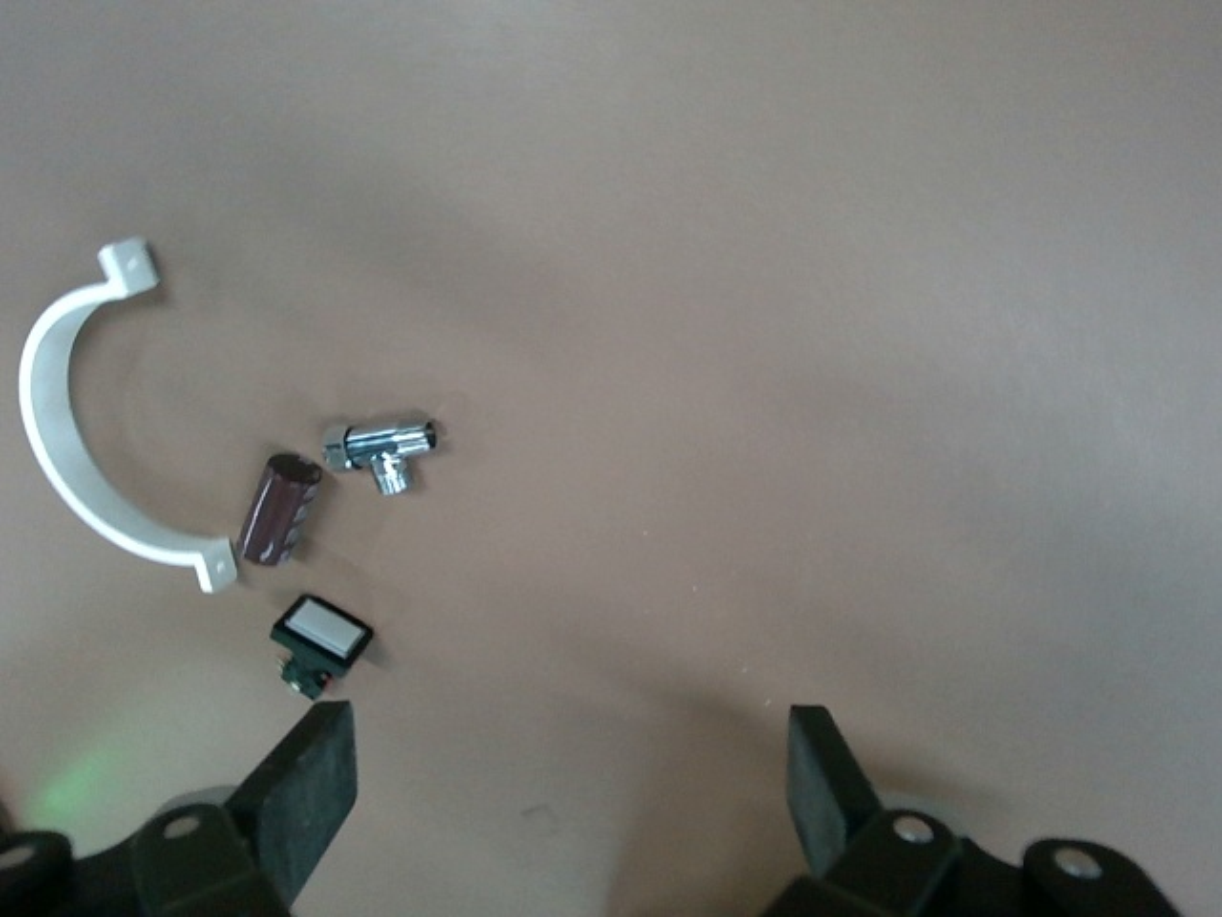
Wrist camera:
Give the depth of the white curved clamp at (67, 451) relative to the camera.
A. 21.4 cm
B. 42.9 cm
B
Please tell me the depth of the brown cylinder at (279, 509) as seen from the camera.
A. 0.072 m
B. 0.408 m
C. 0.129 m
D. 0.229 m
B
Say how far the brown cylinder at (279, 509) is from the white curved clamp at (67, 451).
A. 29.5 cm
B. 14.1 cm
B
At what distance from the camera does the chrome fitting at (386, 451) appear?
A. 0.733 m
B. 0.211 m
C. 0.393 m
C
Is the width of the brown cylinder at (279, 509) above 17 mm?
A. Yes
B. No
A
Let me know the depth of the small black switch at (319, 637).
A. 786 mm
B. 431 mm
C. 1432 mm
B
